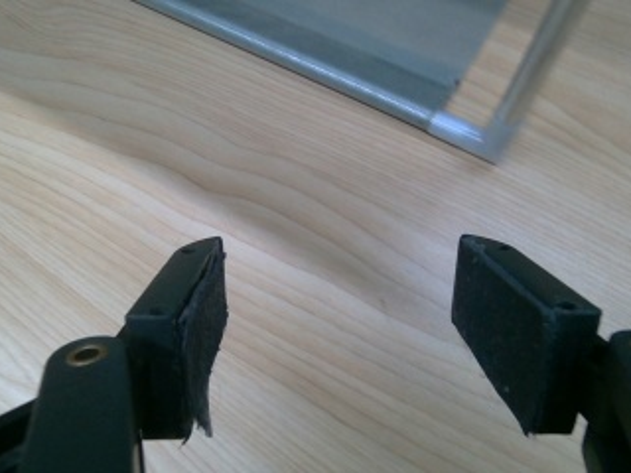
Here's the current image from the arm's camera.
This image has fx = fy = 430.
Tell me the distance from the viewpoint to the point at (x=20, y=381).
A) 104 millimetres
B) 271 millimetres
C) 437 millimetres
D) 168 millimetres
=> D
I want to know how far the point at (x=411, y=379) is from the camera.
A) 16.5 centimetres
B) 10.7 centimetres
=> A
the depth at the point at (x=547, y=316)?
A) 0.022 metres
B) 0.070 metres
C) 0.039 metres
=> B
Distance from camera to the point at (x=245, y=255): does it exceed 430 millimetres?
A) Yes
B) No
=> B
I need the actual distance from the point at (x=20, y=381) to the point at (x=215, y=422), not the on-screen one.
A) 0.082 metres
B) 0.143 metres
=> A
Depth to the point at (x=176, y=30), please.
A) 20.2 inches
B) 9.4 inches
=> B
